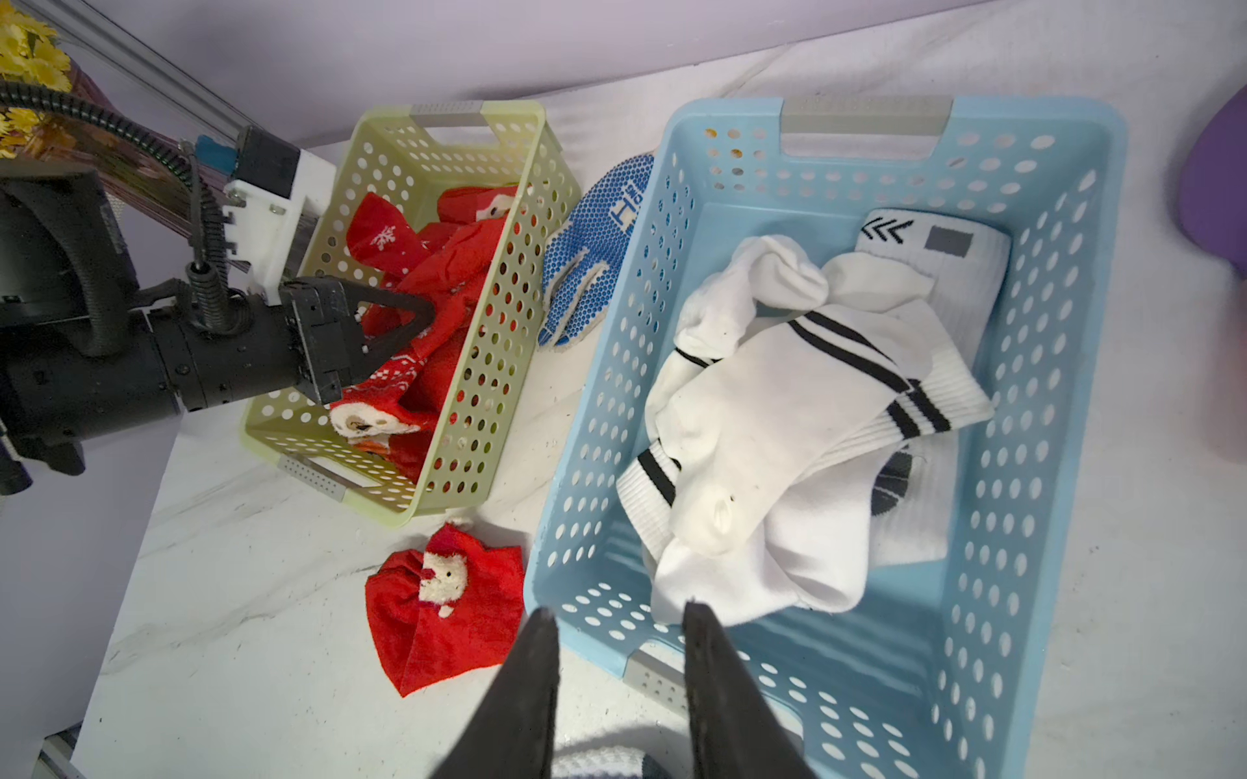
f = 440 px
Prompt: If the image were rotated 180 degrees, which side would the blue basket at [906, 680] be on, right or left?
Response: left

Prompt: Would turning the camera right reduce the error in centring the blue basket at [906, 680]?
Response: yes

